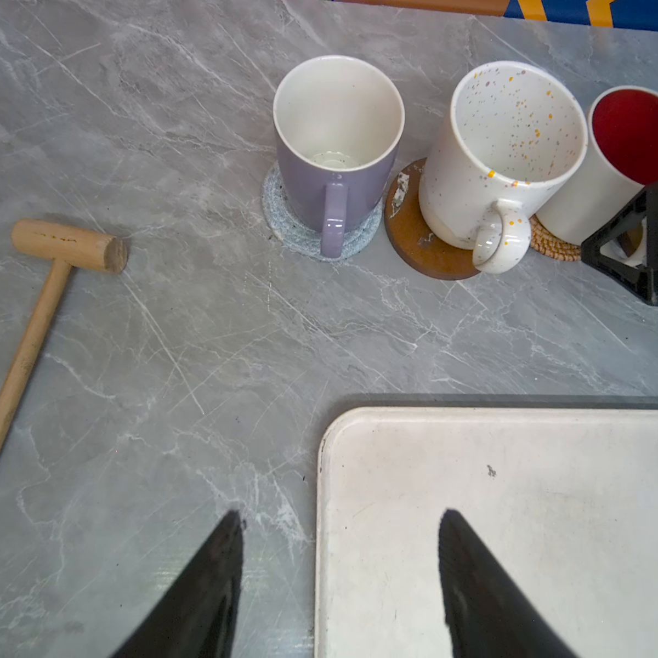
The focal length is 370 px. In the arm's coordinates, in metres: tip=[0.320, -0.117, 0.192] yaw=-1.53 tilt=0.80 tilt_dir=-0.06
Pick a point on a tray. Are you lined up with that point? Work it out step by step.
Tray: at (323, 455)
Spot straight below the gripper: (321, 485)
Gap right in the image ≈ 0.002 m
Gap up in the image ≈ 0.018 m
Image right, in the arm's axes = (cos(yaw), sin(yaw)) = (cos(-1.53), sin(-1.53)) = (0.041, -0.999)
Image up, in the arm's axes = (-sin(yaw), cos(yaw)) = (0.999, 0.041)
Move = gap right · image right + gap up · image up = 0.002 · (0.041, -0.999) + 0.018 · (0.999, 0.041) = (0.018, -0.001) m
New position = tip + move = (0.320, -0.117) + (0.018, -0.001) = (0.338, -0.118) m
Length of the move = √(0.018² + (-0.001)²) = 0.018 m
Lined up (within 0.02 m)? 0.018 < 0.02, so yes
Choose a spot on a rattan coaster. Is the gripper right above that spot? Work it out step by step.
Rattan coaster: at (554, 245)
Spot straight below the gripper: (321, 485)
Gap right in the image ≈ 0.203 m
Gap up in the image ≈ 0.182 m
Image right, in the arm's axes = (cos(yaw), sin(yaw)) = (cos(-1.53), sin(-1.53)) = (0.041, -0.999)
Image up, in the arm's axes = (-sin(yaw), cos(yaw)) = (0.999, 0.041)
Move = gap right · image right + gap up · image up = 0.203 · (0.041, -0.999) + 0.182 · (0.999, 0.041) = (0.190, -0.195) m
New position = tip + move = (0.320, -0.117) + (0.190, -0.195) = (0.510, -0.312) m
Length of the move = √(0.190² + (-0.195)²) = 0.272 m
Lined up (within 0.02 m)? 0.272 ≥ 0.02, so no
